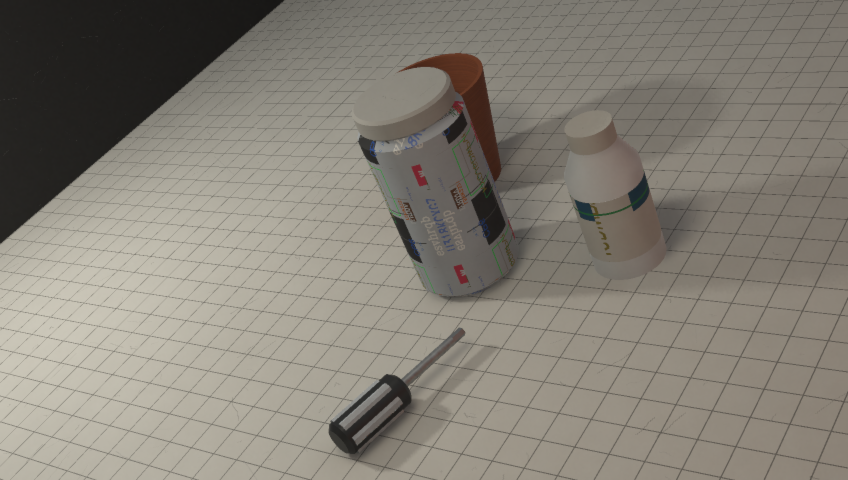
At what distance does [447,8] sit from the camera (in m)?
1.217

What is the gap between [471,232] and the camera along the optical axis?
0.768m

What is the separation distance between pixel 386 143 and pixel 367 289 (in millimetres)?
151

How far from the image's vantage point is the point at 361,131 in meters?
0.743

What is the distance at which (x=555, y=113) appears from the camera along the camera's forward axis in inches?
37.83

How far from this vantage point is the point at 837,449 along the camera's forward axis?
1.929 feet

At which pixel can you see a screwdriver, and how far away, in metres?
[381, 404], 0.708 metres

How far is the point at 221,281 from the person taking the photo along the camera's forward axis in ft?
3.054

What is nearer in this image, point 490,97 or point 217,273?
point 217,273

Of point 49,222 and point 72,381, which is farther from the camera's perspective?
point 49,222

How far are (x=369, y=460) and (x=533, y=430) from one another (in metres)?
0.102

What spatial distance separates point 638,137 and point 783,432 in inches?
13.05

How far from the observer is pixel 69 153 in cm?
118.8

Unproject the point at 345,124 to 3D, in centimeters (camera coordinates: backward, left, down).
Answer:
(-108.1, 7.3, -10.7)

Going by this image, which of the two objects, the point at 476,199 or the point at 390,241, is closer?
the point at 476,199

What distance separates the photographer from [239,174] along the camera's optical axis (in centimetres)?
107.4

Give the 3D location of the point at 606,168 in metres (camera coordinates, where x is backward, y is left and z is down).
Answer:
(-0.714, -0.111, -0.044)

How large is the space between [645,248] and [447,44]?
46.2 cm
